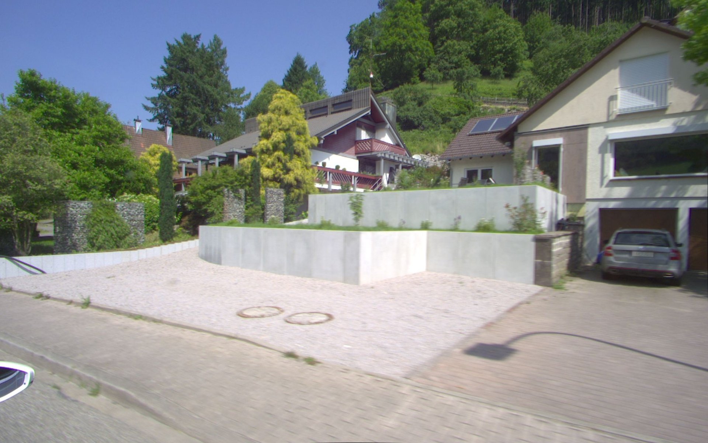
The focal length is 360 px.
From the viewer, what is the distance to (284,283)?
8654mm

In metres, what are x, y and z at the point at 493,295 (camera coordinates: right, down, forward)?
(2.96, 1.37, 7.68)

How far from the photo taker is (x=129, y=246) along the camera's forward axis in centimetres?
1319

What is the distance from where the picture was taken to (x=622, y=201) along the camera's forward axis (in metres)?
13.8

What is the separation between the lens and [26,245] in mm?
11107

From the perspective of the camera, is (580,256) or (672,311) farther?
(580,256)

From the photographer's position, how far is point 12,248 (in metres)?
11.7

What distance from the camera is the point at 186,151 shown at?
151 feet

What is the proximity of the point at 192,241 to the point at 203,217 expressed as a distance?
7.82ft

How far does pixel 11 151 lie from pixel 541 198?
15.5m

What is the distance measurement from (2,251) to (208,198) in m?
6.41

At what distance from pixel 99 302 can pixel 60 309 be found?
0.54 m

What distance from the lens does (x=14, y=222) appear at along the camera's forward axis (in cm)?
1118

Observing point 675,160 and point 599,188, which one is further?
point 675,160

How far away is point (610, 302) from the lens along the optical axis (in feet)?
24.0

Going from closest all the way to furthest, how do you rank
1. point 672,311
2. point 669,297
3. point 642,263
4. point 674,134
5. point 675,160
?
point 672,311
point 669,297
point 642,263
point 674,134
point 675,160

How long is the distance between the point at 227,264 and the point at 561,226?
1157 centimetres

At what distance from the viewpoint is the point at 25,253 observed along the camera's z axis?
10.9 meters

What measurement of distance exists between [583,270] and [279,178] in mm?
14617

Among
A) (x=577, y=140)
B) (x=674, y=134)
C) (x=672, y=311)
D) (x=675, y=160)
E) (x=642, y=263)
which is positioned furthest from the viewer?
(x=675, y=160)

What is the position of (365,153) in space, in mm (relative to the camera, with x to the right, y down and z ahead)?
(845, -5385, 27139)

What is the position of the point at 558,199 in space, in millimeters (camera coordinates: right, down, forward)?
(7482, -991, 13244)
